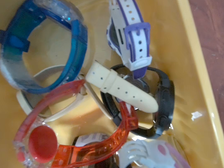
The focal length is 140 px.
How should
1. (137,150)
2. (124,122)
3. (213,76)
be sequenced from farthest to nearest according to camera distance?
(213,76) → (124,122) → (137,150)

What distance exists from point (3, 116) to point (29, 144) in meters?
0.034

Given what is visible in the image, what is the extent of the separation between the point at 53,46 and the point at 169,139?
160 mm

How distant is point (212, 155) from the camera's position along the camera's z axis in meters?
0.106

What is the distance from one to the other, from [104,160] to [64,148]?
0.131 ft

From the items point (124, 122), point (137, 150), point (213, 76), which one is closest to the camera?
point (137, 150)

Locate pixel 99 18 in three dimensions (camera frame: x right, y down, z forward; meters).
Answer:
(-0.013, -0.063, 0.143)

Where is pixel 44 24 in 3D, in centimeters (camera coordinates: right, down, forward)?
(-6.4, -5.4, 14.0)

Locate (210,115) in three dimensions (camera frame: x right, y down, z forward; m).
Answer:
(0.068, 0.021, 0.091)

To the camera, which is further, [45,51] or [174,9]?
[45,51]

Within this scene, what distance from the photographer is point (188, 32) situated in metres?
0.083

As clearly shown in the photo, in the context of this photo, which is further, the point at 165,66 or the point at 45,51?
the point at 45,51

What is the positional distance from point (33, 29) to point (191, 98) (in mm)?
153

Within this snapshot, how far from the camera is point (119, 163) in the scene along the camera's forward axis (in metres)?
0.079

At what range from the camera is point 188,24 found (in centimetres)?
8.2

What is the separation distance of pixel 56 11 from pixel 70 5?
0.012 meters

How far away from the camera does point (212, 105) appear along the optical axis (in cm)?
8.9

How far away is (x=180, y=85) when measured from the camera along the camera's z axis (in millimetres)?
114

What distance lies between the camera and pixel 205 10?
0.442 feet

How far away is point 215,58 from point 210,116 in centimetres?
8.3

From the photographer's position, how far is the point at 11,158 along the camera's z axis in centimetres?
11.9

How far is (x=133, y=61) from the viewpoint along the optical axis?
0.343 ft

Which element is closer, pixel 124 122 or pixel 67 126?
pixel 124 122
